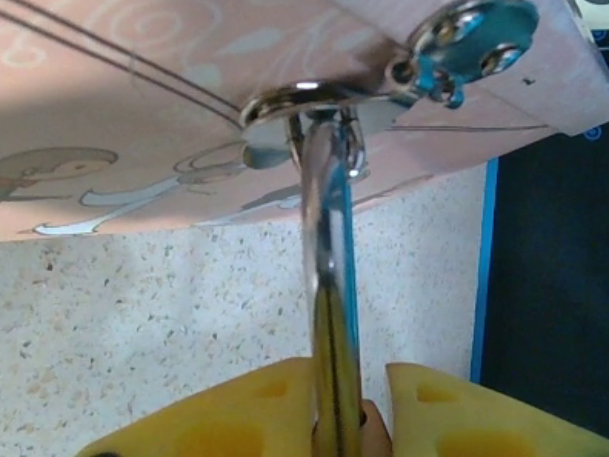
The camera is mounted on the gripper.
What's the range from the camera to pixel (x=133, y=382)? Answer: about 21.6 cm
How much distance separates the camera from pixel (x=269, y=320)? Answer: about 28.4 cm
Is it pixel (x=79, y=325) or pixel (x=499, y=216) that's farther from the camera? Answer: pixel (x=499, y=216)
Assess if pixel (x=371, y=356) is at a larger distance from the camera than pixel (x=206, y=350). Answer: yes
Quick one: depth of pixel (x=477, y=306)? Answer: about 61.7 cm
